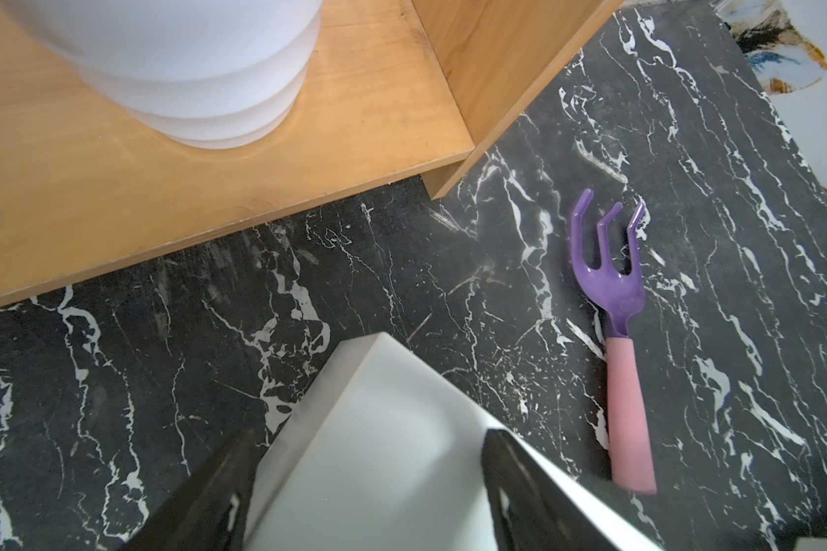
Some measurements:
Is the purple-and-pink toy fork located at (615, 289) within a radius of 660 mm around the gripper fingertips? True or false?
true
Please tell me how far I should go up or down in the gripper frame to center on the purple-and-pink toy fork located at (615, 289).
52 mm down
